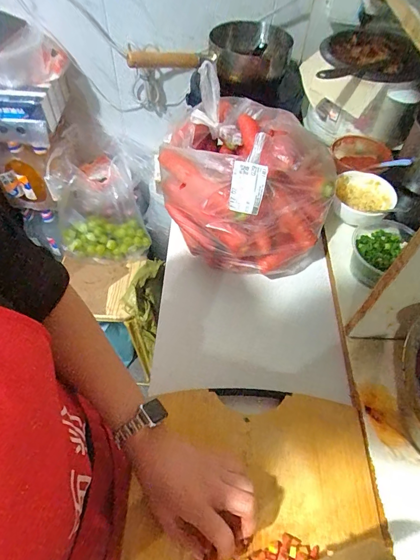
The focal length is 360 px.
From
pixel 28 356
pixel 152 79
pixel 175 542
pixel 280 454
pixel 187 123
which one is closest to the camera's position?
pixel 28 356

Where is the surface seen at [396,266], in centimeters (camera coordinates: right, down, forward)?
(20.6, -1.5, 39.6)

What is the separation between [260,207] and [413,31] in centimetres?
28.4

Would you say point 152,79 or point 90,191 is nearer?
point 152,79

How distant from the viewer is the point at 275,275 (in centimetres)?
61.0

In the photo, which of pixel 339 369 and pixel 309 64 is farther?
pixel 309 64

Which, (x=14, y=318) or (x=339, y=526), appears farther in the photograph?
(x=339, y=526)

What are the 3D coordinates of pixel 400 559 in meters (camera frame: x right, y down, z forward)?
(0.202, 0.296, 0.381)

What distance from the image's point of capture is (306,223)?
1.873 feet

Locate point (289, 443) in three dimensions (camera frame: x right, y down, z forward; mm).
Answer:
(97, 198, 437)

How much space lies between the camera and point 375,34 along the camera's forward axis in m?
0.594

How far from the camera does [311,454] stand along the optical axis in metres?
0.431

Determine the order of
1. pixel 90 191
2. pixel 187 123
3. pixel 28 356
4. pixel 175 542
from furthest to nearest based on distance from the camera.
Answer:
1. pixel 90 191
2. pixel 187 123
3. pixel 175 542
4. pixel 28 356

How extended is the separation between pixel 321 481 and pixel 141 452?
21.2 centimetres

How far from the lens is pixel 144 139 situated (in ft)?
3.586

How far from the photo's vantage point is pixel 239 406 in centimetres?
46.4

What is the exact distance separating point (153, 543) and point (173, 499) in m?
0.060

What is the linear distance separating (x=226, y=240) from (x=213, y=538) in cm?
36.2

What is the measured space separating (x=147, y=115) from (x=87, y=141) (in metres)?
0.249

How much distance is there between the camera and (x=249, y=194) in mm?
518

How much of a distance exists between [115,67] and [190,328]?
0.781m

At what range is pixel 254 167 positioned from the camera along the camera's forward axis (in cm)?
51.1

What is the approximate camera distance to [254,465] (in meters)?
0.424
